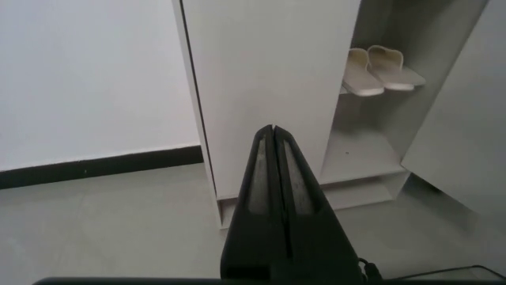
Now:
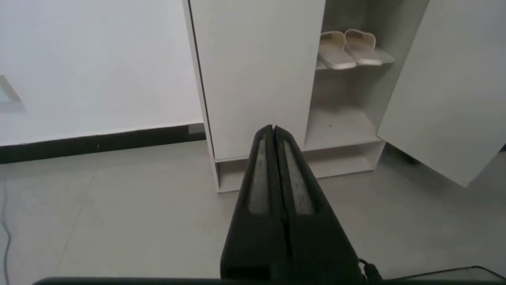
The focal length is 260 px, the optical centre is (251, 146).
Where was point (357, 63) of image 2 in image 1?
[385, 89]
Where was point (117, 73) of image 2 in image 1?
[104, 93]
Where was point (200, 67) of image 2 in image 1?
[197, 100]
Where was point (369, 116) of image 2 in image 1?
[392, 144]
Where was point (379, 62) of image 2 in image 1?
[411, 86]
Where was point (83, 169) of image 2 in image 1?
[68, 197]
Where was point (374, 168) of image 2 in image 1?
[395, 198]
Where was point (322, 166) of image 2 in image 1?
[339, 196]
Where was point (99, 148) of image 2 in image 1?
[86, 173]
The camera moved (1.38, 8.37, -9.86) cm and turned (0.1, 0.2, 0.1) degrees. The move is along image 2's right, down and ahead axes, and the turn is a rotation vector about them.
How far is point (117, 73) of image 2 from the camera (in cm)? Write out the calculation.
Same point in image 1: (104, 93)
Lens distortion: small
With the camera's turn undone = (104, 93) rotated by (-0.1, -0.2, -0.1) degrees = (103, 94)
Parallax in y = 94 - 73 = 21 px
Pixels from centre = 94 - 146 = -52 px
Depth = (focal length * move down - pixels from centre * move ahead) / parallax = (260 * 8.37 - (-52) * (-9.86)) / 21 = (2176.2 - 512.72) / 21 = 1663.48 / 21 = 79.2 cm
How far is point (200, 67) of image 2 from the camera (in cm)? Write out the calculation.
Same point in image 1: (197, 100)
Lens distortion: small
With the camera's turn undone = (197, 100) rotated by (-0.1, -0.2, -0.1) degrees = (196, 101)
Parallax in y = 101 - 67 = 34 px
Pixels from centre = 101 - 146 = -45 px
Depth = (focal length * move down - pixels from centre * move ahead) / parallax = (260 * 8.37 - (-45) * (-9.86)) / 34 = (2176.2 - 443.7) / 34 = 1732.5 / 34 = 51.0 cm
